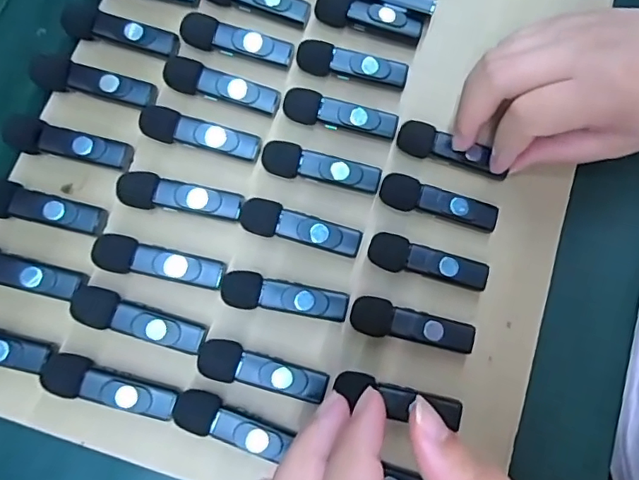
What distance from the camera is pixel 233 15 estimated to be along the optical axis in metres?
0.319

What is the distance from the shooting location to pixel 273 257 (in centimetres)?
29.3

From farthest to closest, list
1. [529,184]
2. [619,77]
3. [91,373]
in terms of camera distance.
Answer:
[529,184], [91,373], [619,77]

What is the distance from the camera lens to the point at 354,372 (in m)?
0.277

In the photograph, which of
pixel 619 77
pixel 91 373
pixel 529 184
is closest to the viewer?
pixel 619 77

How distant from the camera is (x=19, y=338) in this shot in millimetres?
278

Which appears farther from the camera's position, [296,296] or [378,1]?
[378,1]

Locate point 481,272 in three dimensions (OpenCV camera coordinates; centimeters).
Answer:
(8.7, 1.7, 28.3)

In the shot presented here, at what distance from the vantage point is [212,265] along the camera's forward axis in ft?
0.933

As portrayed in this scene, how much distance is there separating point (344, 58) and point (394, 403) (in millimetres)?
190

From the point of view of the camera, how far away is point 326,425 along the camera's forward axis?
187mm

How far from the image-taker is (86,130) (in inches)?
11.89

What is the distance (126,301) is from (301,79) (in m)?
0.154

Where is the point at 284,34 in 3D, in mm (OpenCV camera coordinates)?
(-21, -125, 318)

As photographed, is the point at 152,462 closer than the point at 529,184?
Yes

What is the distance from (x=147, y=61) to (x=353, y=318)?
18.7 centimetres

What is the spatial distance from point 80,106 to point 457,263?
224 mm

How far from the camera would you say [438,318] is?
28.0 cm

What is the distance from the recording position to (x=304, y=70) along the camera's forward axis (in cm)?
30.7

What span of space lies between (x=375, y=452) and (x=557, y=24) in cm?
22.1

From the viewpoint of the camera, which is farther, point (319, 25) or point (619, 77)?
point (319, 25)

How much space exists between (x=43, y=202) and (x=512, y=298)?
0.824 feet

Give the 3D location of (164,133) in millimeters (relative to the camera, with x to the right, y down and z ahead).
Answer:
(-84, -59, 296)
